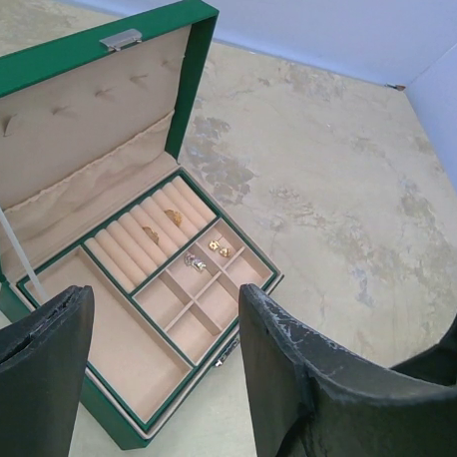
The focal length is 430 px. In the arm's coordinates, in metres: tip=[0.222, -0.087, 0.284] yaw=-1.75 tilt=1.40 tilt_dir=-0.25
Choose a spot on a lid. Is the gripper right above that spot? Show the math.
Lid: pixel (49, 105)
Where the gripper would land: (46, 408)
Offset right in the image ≈ -0.053 m
Offset up in the image ≈ 0.159 m
Image right, in the arm's axes = (cos(yaw), sin(yaw)) = (cos(-1.75), sin(-1.75)) = (-0.178, -0.984)
Image up, in the arm's axes = (-sin(yaw), cos(yaw)) = (0.984, -0.178)
Move = offset right * image right + offset up * image up = -0.053 * (-0.178, -0.984) + 0.159 * (0.984, -0.178) = (0.166, 0.024) m
New position = tip + move = (0.222, -0.087) + (0.166, 0.024) = (0.388, -0.063) m
Length of the move = sqrt(0.166^2 + 0.024^2) = 0.168 m
Lined up (within 0.02 m)? 0.168 >= 0.02, so no
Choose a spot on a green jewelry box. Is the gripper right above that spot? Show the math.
Green jewelry box: pixel (91, 212)
Where the gripper would land: (46, 408)
Offset right in the image ≈ 0.004 m
Offset up in the image ≈ 0.163 m
Image right, in the arm's axes = (cos(yaw), sin(yaw)) = (cos(-1.75), sin(-1.75)) = (-0.178, -0.984)
Image up, in the arm's axes = (-sin(yaw), cos(yaw)) = (0.984, -0.178)
Move = offset right * image right + offset up * image up = 0.004 * (-0.178, -0.984) + 0.163 * (0.984, -0.178) = (0.160, -0.033) m
New position = tip + move = (0.222, -0.087) + (0.160, -0.033) = (0.382, -0.120) m
Length of the move = sqrt(0.160^2 + (-0.033)^2) = 0.163 m
Lined up (within 0.02 m)? 0.163 >= 0.02, so no
